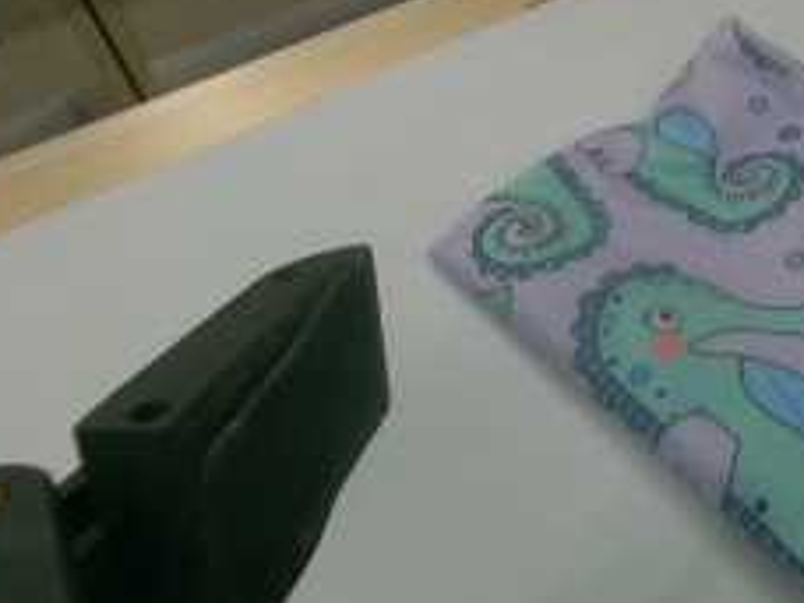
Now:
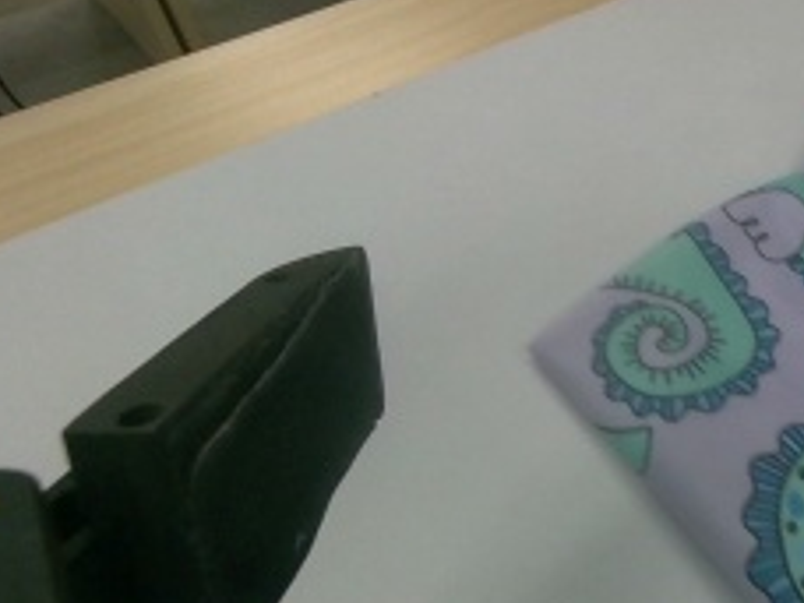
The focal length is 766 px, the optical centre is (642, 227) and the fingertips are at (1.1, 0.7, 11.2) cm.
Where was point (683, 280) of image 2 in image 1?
[540, 191]
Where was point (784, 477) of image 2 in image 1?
[603, 303]
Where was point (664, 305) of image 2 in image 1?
[524, 208]
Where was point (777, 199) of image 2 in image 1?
[619, 136]
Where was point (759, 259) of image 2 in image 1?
[601, 175]
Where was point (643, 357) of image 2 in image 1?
[506, 242]
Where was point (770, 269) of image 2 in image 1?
[609, 181]
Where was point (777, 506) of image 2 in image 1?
[596, 320]
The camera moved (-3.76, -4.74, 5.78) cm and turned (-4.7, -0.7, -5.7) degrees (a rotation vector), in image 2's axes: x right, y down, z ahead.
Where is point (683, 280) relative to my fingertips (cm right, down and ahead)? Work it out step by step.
In image 1: (540, 191)
Lens distortion: small
With the camera's turn undone = (540, 191) rotated by (4.7, 0.7, 5.7) degrees = (556, 118)
Disparity in y = 118 - 280 = -162 px
Pixels from centre = 118 - 227 = -109 px
Depth = (focal length · move down - pixels from centre · move ahead) / disparity = (766 · (-4.74) - (-109) · 5.78) / (-162) = (-3630.84 - (-630.02)) / (-162) = -3000.82 / (-162) = 18.5 cm
Right of the camera = (x - centre x) · depth / focal length = (683 - 642) · 18.5 / 766 = 1.0 cm
Down from the camera = (y - centre y) · depth / focal length = (280 - 227) · 18.5 / 766 = 1.3 cm
From the fingertips = (right, down, depth) - fingertips = (1.0, 1.3, 18.5) - (1.1, 0.7, 11.2) = (-0.1, 0.6, 7.3) cm
Between the fingers? no
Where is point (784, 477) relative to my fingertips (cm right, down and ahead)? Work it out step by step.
In image 1: (603, 303)
Lens distortion: small
With the camera's turn undone = (603, 303) rotated by (4.7, 0.7, 5.7) degrees = (608, 236)
Disparity in y = 236 - 477 = -241 px
Pixels from centre = 236 - 227 = 9 px
Depth = (focal length · move down - pixels from centre · move ahead) / disparity = (766 · (-4.74) - 9 · 5.78) / (-241) = (-3630.84 - 52.02) / (-241) = -3682.86 / (-241) = 15.3 cm
Right of the camera = (x - centre x) · depth / focal length = (784 - 642) · 15.3 / 766 = 2.8 cm
Down from the camera = (y - centre y) · depth / focal length = (477 - 227) · 15.3 / 766 = 5.0 cm
From the fingertips = (right, down, depth) - fingertips = (2.8, 5.0, 15.3) - (1.1, 0.7, 11.2) = (1.7, 4.3, 4.1) cm
Between the fingers? no
